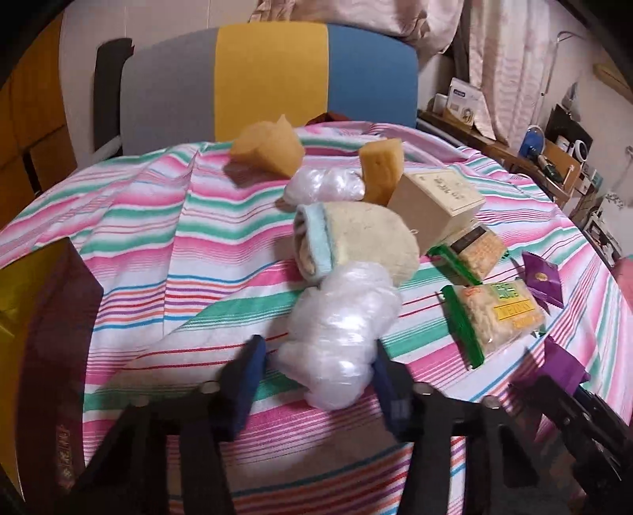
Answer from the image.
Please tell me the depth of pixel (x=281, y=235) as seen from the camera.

18.3 cm

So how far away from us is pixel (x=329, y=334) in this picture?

9.1 cm

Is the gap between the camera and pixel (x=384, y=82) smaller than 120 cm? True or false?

True

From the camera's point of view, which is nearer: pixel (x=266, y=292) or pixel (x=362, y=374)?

Pixel (x=362, y=374)

